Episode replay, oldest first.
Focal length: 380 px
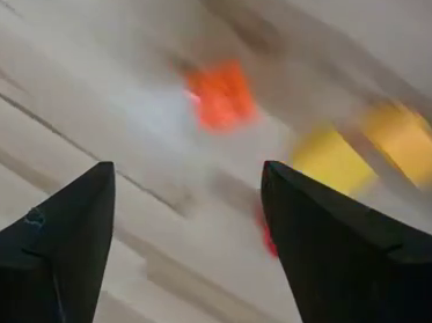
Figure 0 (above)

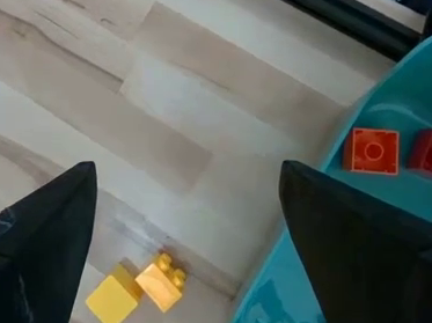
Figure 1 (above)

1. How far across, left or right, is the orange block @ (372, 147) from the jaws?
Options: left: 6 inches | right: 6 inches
right: 6 inches
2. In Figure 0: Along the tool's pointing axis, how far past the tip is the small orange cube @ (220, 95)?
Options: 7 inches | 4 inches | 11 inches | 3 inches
4 inches
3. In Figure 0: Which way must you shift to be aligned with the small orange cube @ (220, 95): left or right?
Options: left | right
right
